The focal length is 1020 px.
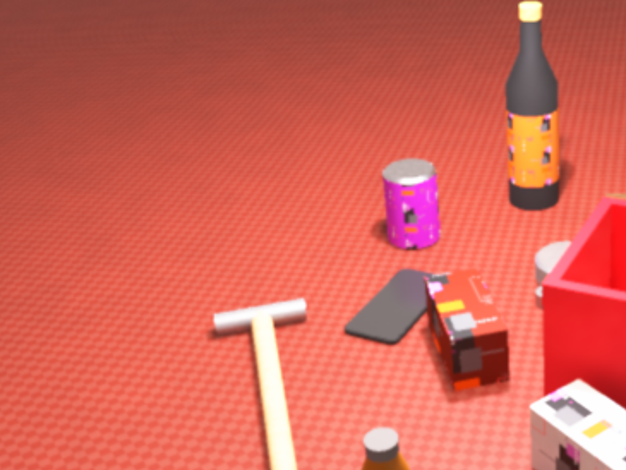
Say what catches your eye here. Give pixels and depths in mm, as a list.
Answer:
- phone [391,309]: 1281 mm

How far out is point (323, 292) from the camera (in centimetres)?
135.3

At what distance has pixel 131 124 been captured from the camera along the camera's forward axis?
195.4 centimetres

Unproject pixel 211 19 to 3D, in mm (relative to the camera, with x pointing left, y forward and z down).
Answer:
(240, 2505, -519)

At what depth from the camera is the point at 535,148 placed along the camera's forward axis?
142.7 centimetres

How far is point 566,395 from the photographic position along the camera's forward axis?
98.2 cm

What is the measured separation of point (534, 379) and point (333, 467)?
0.249m

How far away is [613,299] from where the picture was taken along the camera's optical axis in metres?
0.955

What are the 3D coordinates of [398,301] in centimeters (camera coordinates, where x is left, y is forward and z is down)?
(-10.9, 129.7, 8.4)

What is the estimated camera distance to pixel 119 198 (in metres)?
1.678

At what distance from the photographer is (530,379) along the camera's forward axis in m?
1.134

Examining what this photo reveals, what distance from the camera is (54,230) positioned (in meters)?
1.604
